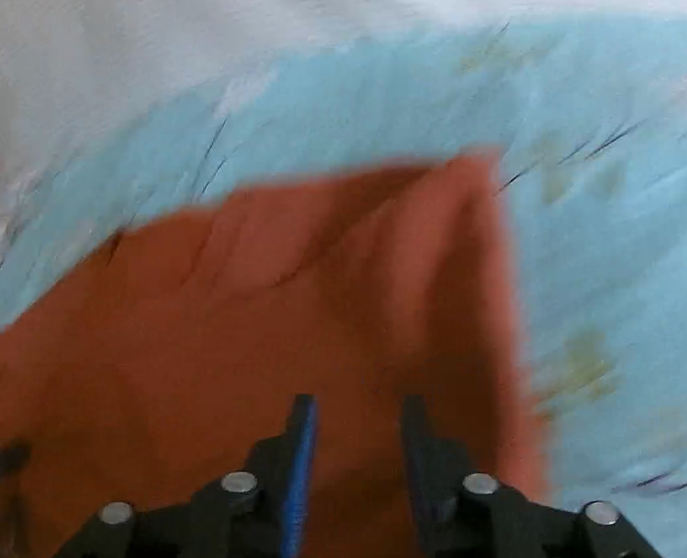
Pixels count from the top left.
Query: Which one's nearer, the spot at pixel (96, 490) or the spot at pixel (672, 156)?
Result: the spot at pixel (672, 156)
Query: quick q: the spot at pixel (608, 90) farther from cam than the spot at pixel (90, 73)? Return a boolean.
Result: false
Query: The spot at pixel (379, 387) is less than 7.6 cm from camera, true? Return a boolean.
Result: false
